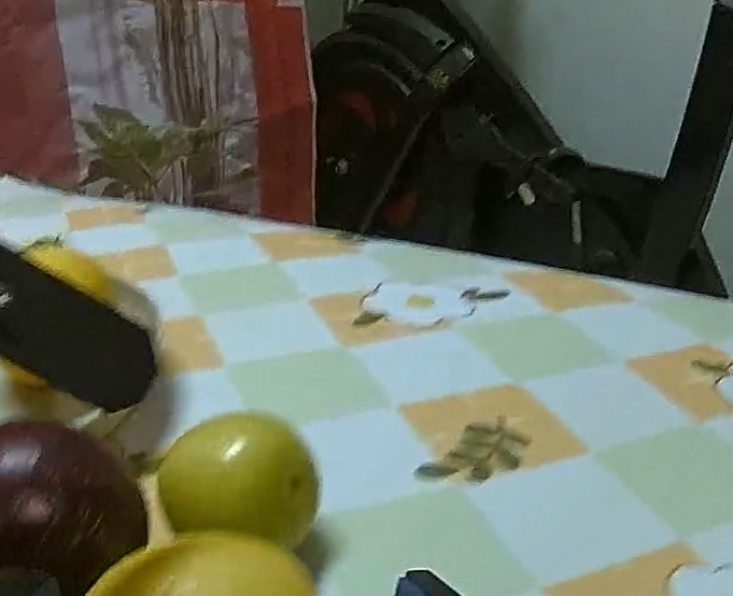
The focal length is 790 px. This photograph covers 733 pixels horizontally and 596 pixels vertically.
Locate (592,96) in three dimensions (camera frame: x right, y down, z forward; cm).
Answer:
(38.0, -33.4, 126.7)

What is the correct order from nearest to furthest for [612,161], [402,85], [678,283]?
[678,283]
[402,85]
[612,161]

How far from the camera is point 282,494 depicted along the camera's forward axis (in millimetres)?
211

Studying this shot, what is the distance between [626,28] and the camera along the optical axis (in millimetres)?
1177

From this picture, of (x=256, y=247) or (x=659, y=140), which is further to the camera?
(x=659, y=140)

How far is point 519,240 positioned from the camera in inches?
44.86

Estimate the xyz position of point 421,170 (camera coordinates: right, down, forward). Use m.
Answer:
(0.086, -0.193, 1.212)

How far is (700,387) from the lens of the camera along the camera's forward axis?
0.32m

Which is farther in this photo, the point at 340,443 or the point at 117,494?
the point at 340,443

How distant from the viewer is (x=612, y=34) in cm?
120.0

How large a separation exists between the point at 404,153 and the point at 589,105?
33.9cm

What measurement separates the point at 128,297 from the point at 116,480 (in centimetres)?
15.7

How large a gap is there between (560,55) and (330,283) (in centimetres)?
102.9

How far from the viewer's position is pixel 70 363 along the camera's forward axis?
12.3 cm

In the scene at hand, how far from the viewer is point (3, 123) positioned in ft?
3.05

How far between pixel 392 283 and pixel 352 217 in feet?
3.05

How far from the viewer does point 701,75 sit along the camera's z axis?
83.3 cm

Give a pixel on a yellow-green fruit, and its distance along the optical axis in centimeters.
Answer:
[240,481], 20.7 centimeters

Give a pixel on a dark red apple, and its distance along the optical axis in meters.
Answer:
[39,507], 0.176 meters
